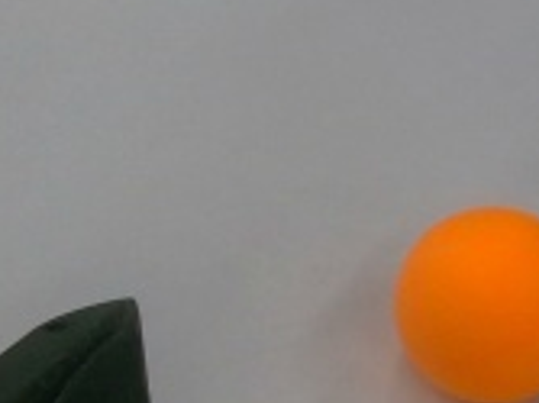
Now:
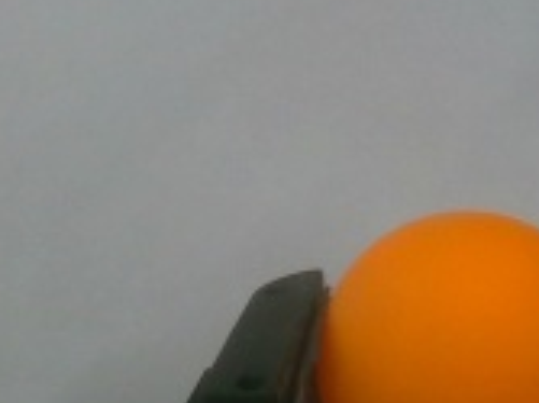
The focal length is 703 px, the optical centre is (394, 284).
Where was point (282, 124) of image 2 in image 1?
[278, 216]
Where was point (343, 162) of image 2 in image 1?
[340, 252]
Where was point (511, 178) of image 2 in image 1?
hidden
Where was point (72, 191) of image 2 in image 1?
[57, 285]
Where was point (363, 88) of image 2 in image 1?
[362, 181]
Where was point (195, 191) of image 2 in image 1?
[184, 283]
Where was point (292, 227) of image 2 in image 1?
[283, 317]
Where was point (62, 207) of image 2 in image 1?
[45, 301]
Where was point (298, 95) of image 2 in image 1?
[296, 188]
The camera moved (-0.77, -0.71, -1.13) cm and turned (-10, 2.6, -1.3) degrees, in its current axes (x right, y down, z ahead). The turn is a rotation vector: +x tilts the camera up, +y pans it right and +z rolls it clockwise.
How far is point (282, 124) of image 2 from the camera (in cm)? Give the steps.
Same point in image 1: (278, 216)
Lens distortion: small
With the camera's turn undone = (278, 216) rotated by (10, -2.6, 1.3) degrees = (243, 84)
Disparity in y = 84 - 124 = -40 px
Pixels from centre = 84 - 284 = -200 px
Depth = (focal length * move down - pixels from centre * move ahead) / disparity = (703 * (-0.71) - (-200) * (-1.13)) / (-40) = (-499.13 - 226) / (-40) = -725.13 / (-40) = 18.1 cm
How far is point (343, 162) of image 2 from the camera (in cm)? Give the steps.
Same point in image 1: (340, 252)
Lens distortion: small
With the camera's turn undone = (340, 252) rotated by (10, -2.6, 1.3) degrees = (308, 125)
Disparity in y = 125 - 162 = -37 px
Pixels from centre = 125 - 284 = -159 px
Depth = (focal length * move down - pixels from centre * move ahead) / disparity = (703 * (-0.71) - (-159) * (-1.13)) / (-37) = (-499.13 - 179.67) / (-37) = -678.8 / (-37) = 18.3 cm
